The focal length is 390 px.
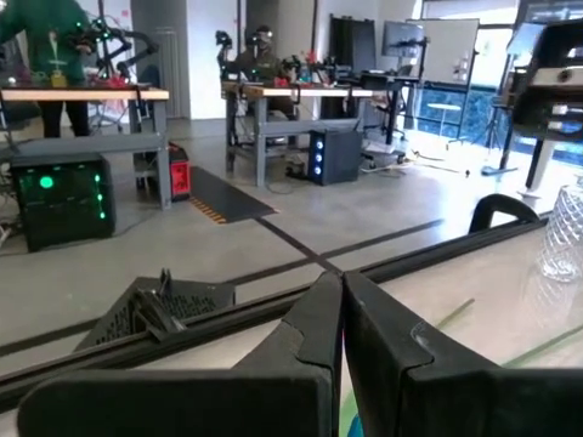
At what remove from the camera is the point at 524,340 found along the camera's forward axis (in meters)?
0.406

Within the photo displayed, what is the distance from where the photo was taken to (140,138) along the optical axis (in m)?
2.667

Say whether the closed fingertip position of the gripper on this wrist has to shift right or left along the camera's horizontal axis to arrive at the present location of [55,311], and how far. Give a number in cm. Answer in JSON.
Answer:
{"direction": "left", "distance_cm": 105.3}

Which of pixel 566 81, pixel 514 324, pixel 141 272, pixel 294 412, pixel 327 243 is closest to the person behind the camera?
pixel 294 412

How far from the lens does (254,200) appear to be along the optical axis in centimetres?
320.4

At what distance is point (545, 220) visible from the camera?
0.676 metres

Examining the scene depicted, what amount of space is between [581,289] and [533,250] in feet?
0.363

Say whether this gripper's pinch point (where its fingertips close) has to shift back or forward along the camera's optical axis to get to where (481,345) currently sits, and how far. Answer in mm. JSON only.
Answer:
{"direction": "forward", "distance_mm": 288}

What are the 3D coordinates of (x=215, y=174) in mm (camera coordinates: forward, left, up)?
(3848, 733, 429)

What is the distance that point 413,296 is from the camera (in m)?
0.475

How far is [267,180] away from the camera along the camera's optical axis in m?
3.725

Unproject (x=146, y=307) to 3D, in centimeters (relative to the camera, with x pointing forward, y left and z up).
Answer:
(35.9, 13.1, -8.1)

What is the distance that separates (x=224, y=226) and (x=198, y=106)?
320.9cm

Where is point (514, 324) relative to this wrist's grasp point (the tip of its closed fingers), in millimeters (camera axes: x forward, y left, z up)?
(322, -237, -100)

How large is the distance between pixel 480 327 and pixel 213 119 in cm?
558.6

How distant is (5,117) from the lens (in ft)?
6.993

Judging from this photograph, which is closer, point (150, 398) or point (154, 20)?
point (150, 398)

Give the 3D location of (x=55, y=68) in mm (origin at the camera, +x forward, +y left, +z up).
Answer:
(2266, 1342, 853)

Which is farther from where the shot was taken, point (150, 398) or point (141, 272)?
point (141, 272)

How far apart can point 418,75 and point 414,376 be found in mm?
4361

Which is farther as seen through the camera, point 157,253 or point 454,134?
point 454,134

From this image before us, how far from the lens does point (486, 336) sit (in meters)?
0.410

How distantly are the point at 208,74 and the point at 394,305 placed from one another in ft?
18.769

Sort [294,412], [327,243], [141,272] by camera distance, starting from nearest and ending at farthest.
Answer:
[294,412] → [141,272] → [327,243]

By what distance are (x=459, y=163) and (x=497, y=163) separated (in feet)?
1.286

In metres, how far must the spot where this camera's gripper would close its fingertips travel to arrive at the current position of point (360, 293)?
0.021

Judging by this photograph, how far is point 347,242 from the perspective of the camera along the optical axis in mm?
2566
